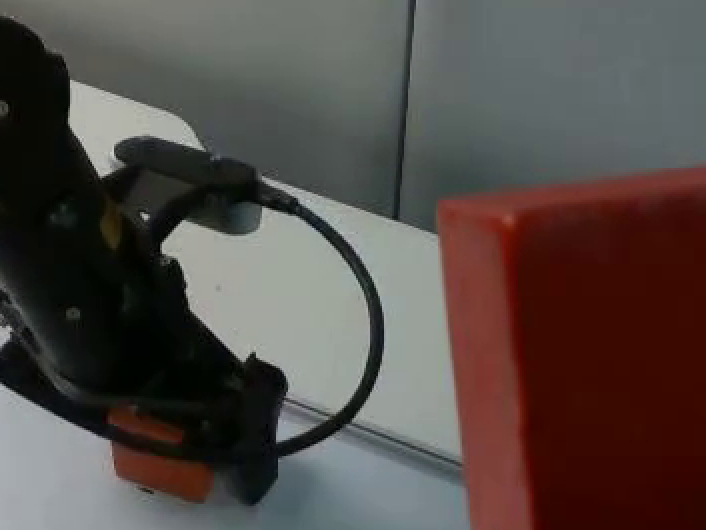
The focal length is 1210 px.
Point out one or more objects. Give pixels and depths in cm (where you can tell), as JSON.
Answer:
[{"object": "red cube", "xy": [697, 457], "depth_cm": 9.0}, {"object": "orange cube", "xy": [165, 473]}]

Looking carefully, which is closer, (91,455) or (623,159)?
(91,455)

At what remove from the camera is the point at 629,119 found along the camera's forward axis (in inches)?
28.01

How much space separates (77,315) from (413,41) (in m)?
0.343

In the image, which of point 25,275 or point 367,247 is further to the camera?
point 367,247

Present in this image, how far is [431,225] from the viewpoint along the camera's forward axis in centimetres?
83.9

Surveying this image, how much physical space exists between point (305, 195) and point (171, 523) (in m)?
0.273

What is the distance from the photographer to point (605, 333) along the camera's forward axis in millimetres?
89

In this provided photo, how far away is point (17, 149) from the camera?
0.415m

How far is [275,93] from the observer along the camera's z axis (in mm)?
828

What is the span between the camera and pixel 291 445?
0.550 meters

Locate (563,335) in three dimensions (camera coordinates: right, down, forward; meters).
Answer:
(0.015, 0.005, 0.089)

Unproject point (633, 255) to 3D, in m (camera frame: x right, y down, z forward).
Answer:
(0.020, -0.001, 0.088)

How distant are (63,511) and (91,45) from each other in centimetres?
39.9

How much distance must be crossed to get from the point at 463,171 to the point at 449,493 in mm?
249

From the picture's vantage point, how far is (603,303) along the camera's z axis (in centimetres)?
8.9

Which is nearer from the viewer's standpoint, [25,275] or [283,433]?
[25,275]

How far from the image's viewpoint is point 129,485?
614 millimetres
